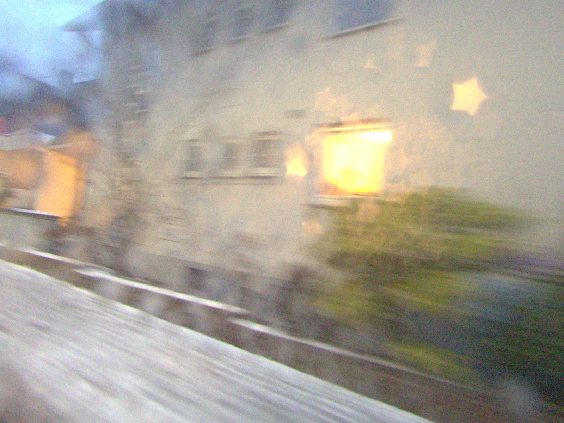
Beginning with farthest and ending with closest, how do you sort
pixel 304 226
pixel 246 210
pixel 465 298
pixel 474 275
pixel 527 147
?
pixel 246 210
pixel 304 226
pixel 527 147
pixel 474 275
pixel 465 298

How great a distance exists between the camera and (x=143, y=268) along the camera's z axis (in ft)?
26.6

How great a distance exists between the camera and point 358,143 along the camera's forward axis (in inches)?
226

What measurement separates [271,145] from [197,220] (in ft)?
7.52

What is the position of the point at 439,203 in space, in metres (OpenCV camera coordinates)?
(1.45, -0.06, 3.26)

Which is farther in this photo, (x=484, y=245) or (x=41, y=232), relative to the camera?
(x=41, y=232)

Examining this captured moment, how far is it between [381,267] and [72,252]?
5.84 m

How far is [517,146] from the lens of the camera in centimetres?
436

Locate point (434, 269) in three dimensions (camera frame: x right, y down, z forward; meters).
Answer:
(1.50, 0.55, 3.47)

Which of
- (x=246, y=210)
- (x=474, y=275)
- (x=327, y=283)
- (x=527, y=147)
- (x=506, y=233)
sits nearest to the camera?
(x=506, y=233)

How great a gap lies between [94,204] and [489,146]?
963 cm

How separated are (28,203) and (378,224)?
528 inches

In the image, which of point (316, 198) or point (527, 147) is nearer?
point (527, 147)

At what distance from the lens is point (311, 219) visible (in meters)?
5.79

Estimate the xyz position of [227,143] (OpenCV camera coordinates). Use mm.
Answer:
(-1136, -1354, 7185)

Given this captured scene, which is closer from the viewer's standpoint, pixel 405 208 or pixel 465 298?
pixel 465 298

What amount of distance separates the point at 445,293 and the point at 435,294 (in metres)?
0.09

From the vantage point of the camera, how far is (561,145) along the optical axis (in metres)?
4.12

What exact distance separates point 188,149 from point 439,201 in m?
5.90

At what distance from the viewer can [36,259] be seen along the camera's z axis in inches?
240

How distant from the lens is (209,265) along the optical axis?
22.8 ft

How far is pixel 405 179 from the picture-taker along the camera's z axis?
505cm

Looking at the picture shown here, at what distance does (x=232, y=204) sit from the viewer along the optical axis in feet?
22.4
